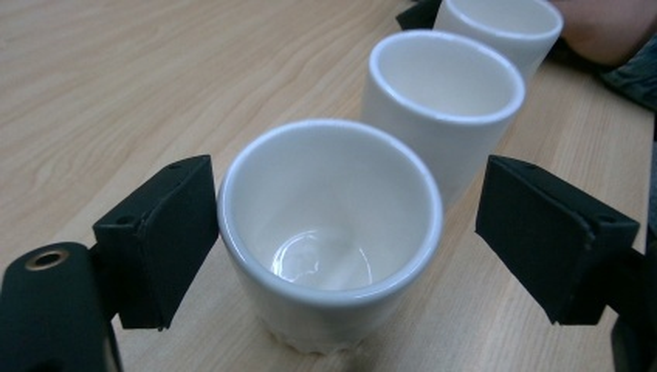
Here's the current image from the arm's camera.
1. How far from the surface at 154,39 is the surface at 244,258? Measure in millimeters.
~250 millimeters.
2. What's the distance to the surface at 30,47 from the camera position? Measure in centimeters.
~24.4 centimeters.
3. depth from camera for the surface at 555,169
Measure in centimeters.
~20.5 centimeters.
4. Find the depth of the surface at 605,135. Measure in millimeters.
~228 millimeters.
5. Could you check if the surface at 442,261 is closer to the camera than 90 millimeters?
No.
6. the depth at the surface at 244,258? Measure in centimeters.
~8.2 centimeters.
